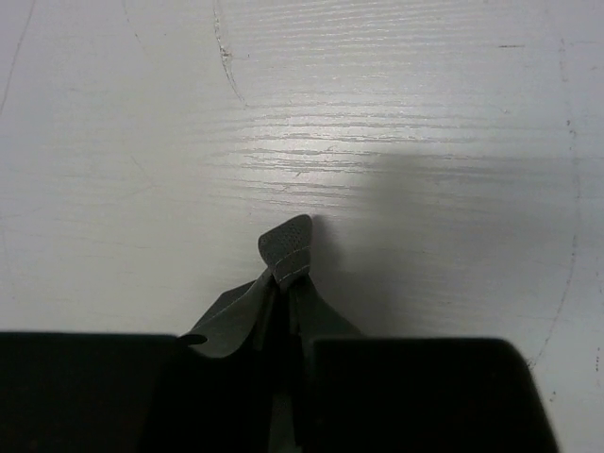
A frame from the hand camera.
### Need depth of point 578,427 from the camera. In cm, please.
13.5 centimeters.

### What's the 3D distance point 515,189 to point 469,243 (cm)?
2.4 centimeters.

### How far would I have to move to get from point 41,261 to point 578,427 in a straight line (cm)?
23.8 centimeters.

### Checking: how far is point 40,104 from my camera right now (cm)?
16.5 centimeters.

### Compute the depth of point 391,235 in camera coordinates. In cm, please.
14.1 centimeters.

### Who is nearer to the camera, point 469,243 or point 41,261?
Point 469,243.

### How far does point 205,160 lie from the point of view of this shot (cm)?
15.2 centimeters.

